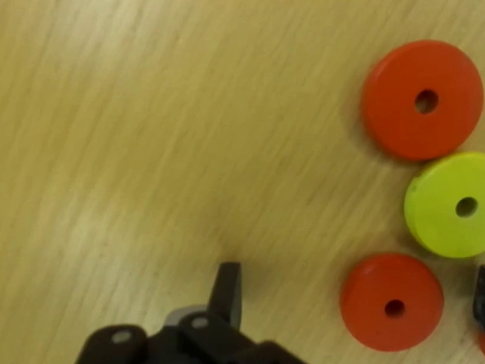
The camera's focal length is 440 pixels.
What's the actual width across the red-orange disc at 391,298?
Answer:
0.037 meters
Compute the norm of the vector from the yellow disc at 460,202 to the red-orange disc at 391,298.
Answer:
0.041 meters
